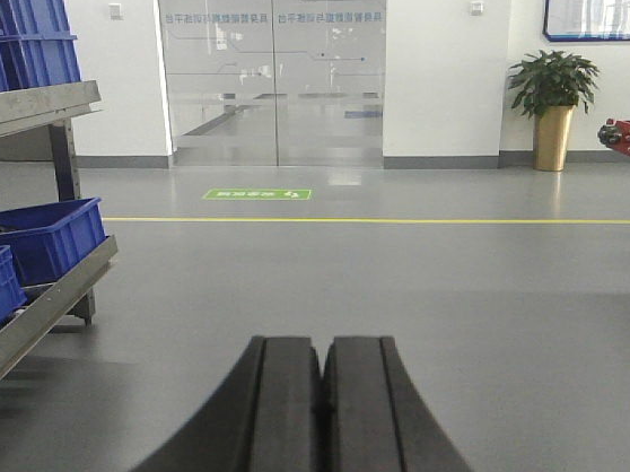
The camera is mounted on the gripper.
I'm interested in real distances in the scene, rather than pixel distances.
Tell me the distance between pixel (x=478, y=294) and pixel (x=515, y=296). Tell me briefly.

The distance from pixel (x=478, y=294) to pixel (x=515, y=296) is 0.5 feet.

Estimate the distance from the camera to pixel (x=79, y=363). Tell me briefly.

Pixel (x=79, y=363) is at a depth of 6.1 feet.

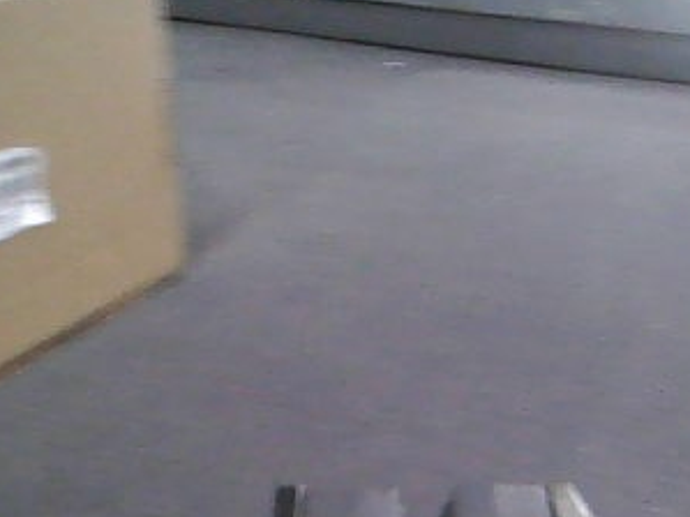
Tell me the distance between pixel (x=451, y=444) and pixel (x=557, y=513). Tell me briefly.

The distance from pixel (x=451, y=444) to pixel (x=557, y=513) is 1.1 feet.

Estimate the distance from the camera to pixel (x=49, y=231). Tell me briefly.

Pixel (x=49, y=231) is at a depth of 1.6 feet.

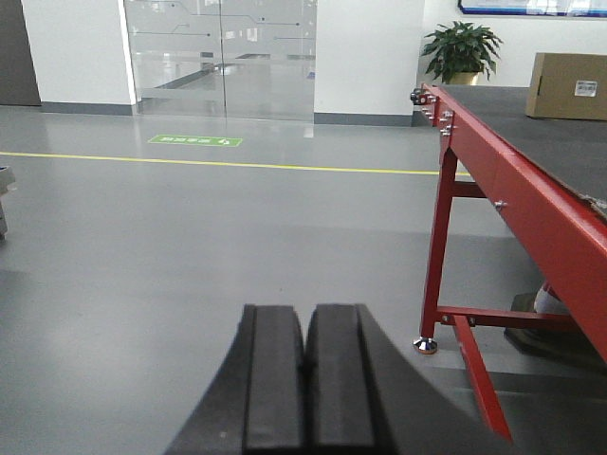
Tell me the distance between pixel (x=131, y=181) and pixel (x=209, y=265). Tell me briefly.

The distance from pixel (x=131, y=181) to pixel (x=209, y=265) is 4.0 feet.

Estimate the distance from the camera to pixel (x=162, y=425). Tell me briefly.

Pixel (x=162, y=425) is at a depth of 4.0 feet.

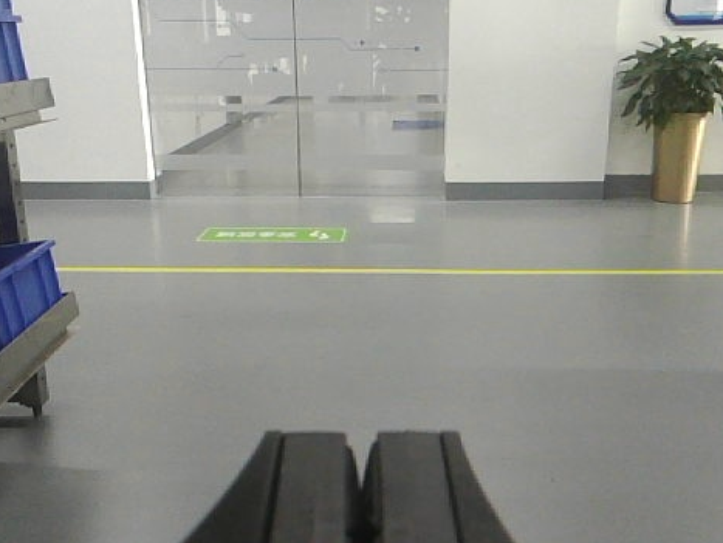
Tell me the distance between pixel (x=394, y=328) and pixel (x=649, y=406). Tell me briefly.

The distance from pixel (x=394, y=328) to pixel (x=649, y=406) is 2.8 feet.

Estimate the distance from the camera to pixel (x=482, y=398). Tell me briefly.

Pixel (x=482, y=398) is at a depth of 6.9 feet.

